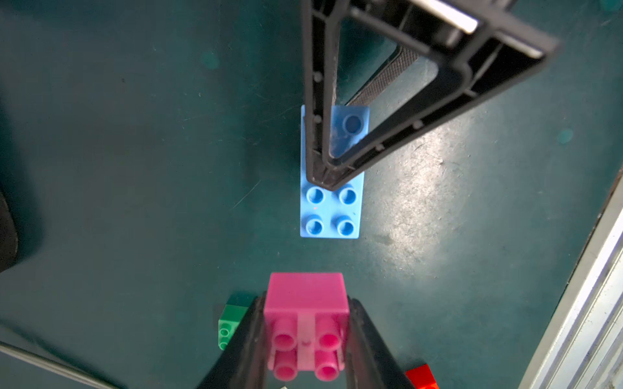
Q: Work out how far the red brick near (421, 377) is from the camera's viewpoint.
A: 23.5 centimeters
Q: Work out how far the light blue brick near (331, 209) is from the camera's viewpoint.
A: 12.6 centimeters
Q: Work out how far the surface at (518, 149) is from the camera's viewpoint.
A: 17.6 centimeters
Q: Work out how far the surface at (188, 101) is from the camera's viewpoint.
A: 16.7 centimeters
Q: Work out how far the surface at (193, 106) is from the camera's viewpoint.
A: 16.8 centimeters
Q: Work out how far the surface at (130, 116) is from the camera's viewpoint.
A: 17.1 centimeters
